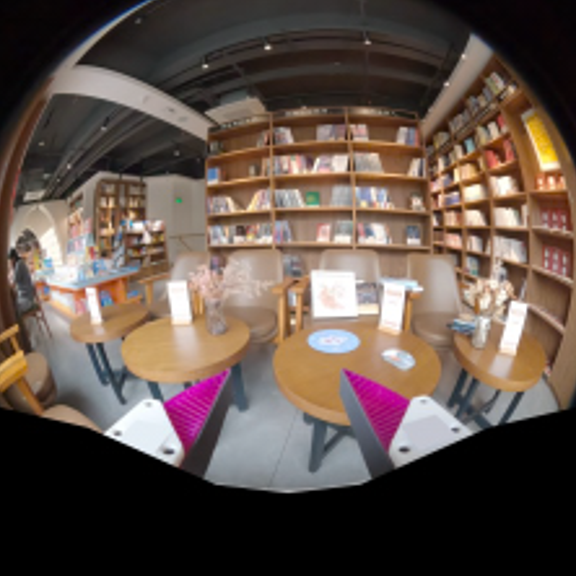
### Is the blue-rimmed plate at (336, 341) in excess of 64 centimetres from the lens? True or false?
true

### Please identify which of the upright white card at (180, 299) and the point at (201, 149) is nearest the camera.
the upright white card at (180, 299)

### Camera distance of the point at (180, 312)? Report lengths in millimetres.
1018 millimetres

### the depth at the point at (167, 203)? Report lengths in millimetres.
5435 millimetres

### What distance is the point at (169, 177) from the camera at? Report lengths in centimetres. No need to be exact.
534 centimetres

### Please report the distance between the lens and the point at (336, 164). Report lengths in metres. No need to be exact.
2.07 metres

